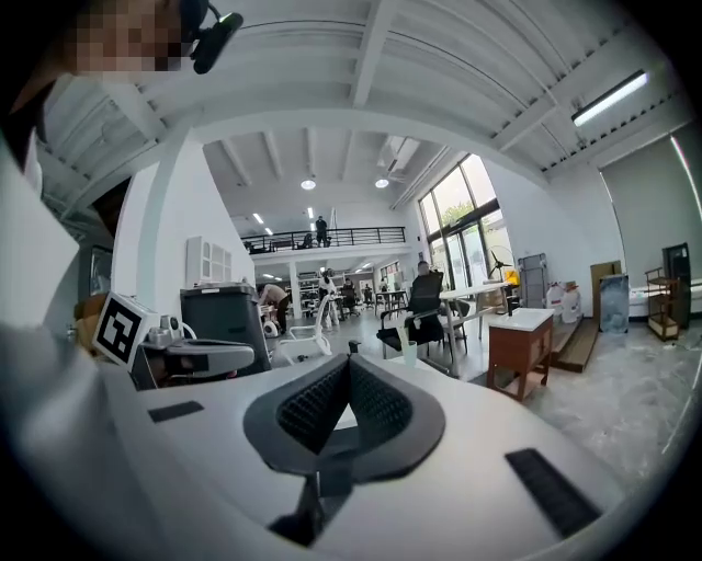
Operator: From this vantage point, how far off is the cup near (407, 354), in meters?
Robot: 0.77 m
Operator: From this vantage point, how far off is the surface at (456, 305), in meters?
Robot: 1.58 m
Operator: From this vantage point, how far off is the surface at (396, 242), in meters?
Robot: 7.26 m
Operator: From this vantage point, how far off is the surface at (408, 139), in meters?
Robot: 4.08 m
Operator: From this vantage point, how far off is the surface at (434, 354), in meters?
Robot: 1.82 m
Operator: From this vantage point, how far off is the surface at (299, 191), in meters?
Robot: 6.46 m
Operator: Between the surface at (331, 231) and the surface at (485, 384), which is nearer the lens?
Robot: The surface at (485, 384)
